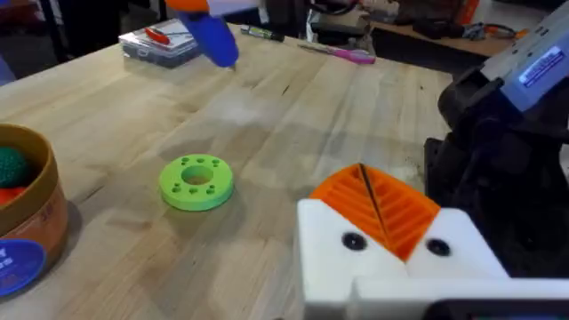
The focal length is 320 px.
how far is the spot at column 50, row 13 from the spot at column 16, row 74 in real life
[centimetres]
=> 48.9 cm
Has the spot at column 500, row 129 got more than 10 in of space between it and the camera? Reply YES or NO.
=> YES
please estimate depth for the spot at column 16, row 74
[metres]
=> 2.276 m
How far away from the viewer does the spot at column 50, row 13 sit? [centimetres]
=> 229.8 cm
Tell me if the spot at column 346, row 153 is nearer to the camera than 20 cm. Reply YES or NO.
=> NO
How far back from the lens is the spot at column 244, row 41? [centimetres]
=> 87.0 cm
